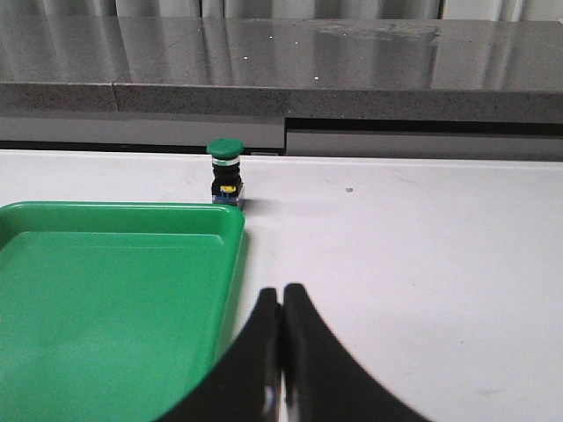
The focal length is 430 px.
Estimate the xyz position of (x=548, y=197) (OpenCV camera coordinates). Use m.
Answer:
(0.302, -0.005, 0.498)

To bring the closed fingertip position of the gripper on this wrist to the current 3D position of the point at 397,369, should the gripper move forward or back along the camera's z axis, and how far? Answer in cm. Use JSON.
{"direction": "forward", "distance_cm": 18.1}

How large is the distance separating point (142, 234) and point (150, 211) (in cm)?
2.6

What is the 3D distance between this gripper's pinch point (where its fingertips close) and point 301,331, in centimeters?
2.9

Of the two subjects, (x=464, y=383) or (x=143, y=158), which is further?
(x=143, y=158)

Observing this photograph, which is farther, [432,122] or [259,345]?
[432,122]

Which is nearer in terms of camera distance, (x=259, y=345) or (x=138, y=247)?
(x=259, y=345)

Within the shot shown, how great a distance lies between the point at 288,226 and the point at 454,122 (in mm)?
280

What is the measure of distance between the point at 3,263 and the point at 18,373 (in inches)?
5.68

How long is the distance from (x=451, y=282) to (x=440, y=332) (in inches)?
2.47

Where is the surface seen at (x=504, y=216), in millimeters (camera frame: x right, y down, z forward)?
(235, 16, 464)

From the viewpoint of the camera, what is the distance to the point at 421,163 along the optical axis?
1.891 feet

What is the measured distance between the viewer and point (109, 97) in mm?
576

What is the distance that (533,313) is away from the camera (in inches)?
13.52

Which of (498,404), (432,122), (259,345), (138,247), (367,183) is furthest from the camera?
(432,122)

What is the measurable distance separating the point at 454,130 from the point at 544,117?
0.346ft

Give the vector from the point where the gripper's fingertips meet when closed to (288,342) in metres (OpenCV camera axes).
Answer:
(0.000, -0.002, -0.027)

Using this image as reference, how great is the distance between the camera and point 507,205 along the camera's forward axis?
484mm

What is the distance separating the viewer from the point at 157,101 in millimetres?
571

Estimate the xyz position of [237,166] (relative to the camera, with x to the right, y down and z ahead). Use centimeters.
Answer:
(-5.0, -3.7, 44.8)

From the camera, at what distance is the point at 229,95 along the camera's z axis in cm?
55.9

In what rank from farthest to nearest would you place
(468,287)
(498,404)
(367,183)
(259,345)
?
(367,183), (468,287), (498,404), (259,345)

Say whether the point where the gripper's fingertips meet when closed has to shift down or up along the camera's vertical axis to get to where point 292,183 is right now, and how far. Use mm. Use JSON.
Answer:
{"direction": "up", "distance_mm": 55}

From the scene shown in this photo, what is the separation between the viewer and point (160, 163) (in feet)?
1.918

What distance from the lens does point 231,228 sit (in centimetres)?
41.8

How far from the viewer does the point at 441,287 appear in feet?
1.209

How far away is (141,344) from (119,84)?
0.375m
